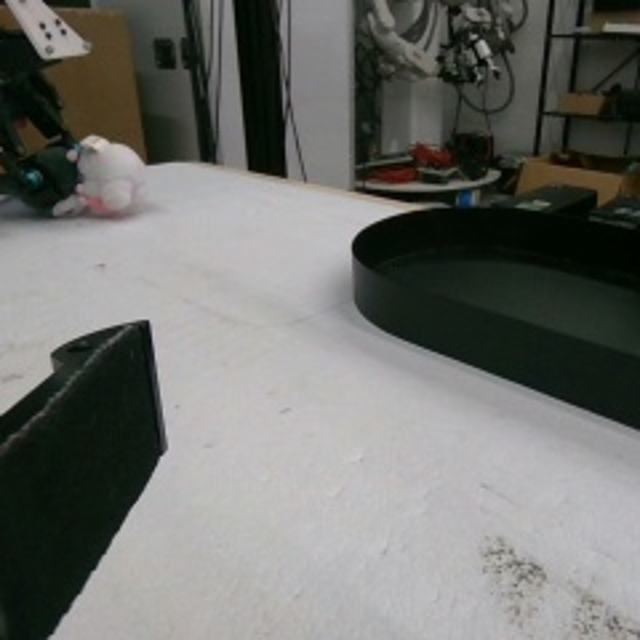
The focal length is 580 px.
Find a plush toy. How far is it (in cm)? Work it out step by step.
Location: (108, 190)
Endpoints: (98, 137), (98, 214)
Size in the image = 214 - 137 = 77 px
Real size ≈ 6.3 cm
Depth = focal length * real size / size in the image = 580 * 6.3 / 77 = 47.5 cm
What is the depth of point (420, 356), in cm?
27.1
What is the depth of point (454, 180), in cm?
302.0
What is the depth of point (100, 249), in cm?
42.0
